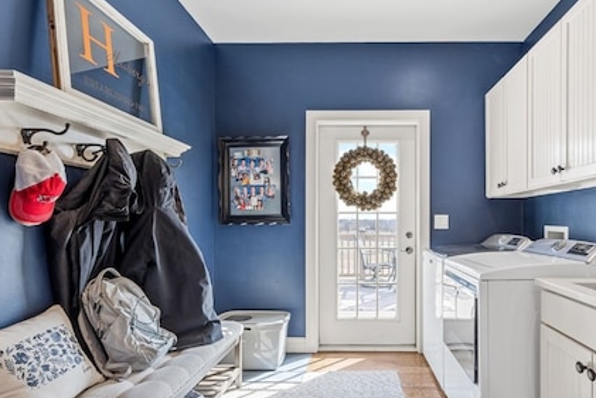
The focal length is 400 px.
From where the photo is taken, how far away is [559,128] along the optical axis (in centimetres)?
200

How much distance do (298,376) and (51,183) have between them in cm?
209

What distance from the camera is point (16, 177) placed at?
1.54 meters

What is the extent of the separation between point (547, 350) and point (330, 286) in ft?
6.87

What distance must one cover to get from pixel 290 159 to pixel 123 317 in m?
2.08

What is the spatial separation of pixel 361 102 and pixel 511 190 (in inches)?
56.8

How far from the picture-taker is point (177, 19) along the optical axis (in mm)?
3020

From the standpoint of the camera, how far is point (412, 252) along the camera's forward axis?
3.38m

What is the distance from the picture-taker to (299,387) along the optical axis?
2701 millimetres

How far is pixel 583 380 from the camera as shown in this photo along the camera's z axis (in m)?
1.28

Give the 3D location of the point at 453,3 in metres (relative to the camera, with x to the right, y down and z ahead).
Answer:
(1.09, -1.35, 2.74)

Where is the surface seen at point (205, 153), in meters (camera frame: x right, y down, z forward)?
(-0.72, -0.36, 3.47)

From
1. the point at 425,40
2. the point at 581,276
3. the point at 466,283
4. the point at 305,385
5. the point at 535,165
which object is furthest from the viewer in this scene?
the point at 425,40

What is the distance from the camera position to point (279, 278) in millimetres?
3484

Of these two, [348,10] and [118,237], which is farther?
[348,10]

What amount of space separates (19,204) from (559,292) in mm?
2019

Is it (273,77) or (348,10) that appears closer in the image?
(348,10)

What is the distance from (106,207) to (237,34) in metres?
2.22

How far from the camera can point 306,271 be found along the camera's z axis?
344 cm

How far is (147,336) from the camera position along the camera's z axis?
69.2 inches

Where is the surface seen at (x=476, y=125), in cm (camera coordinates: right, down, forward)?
(153, -63, 329)

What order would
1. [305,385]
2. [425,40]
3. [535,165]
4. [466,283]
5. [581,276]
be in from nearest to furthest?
[581,276]
[466,283]
[535,165]
[305,385]
[425,40]

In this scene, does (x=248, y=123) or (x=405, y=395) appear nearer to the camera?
(x=405, y=395)
